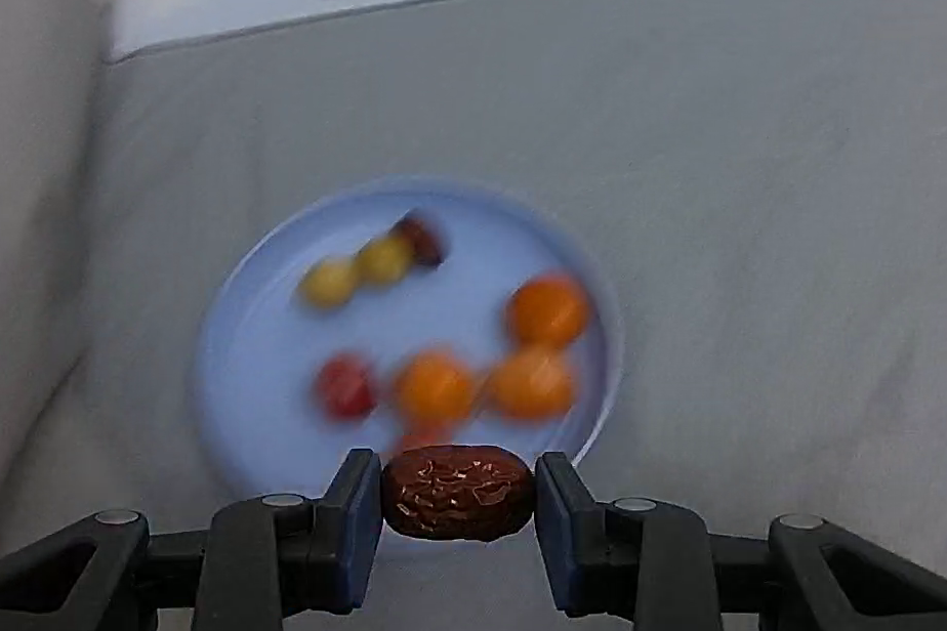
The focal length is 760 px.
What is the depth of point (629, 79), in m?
0.484
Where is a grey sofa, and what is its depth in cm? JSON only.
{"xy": [845, 215], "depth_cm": 41.1}
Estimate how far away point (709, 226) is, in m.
0.413
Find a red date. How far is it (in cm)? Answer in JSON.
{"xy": [455, 494], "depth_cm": 13.7}
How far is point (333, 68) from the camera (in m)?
0.507
